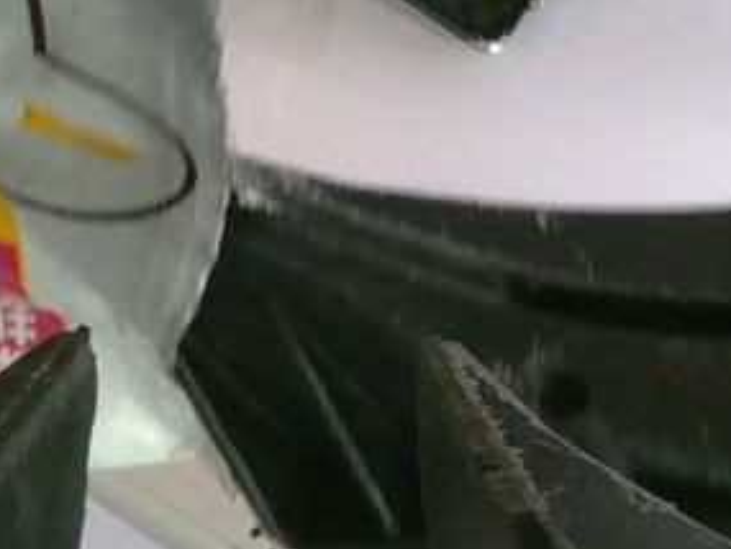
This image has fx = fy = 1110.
Out of the spot at x=21, y=514 and the spot at x=198, y=327, which one is the farther away?

the spot at x=198, y=327

Out of the spot at x=373, y=391 and the spot at x=275, y=119, which one is the farther away?

the spot at x=275, y=119

From this vantage point, how far off is the spot at x=616, y=414?

15.9 cm

What is the true 3D distance from the spot at x=275, y=119 to the spot at x=714, y=491?

78.3 cm

Find the real distance, not the image one, between the spot at x=198, y=327 and the spot at x=373, y=391.

3.0 cm

Could you check if the spot at x=714, y=491 is closer to the camera than 38 cm?

yes

What's the distance to the spot at x=527, y=288 from the camera position?

17.1 cm

